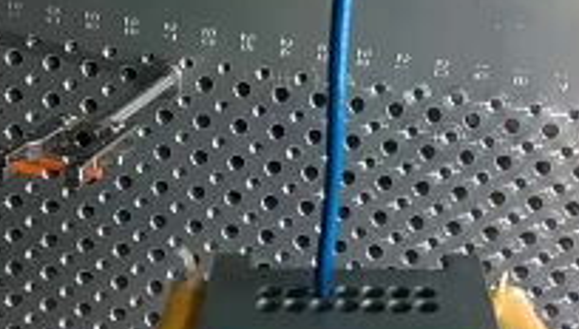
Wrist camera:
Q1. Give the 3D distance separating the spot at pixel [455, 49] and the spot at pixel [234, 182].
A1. Approx. 136 mm

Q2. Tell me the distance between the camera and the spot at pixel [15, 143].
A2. Approx. 469 mm

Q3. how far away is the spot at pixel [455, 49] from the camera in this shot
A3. Approx. 427 mm

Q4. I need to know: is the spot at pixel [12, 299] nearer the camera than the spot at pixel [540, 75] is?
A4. No

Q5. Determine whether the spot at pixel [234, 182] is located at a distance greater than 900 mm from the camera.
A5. No

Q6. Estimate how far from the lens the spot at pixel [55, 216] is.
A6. Approx. 479 mm

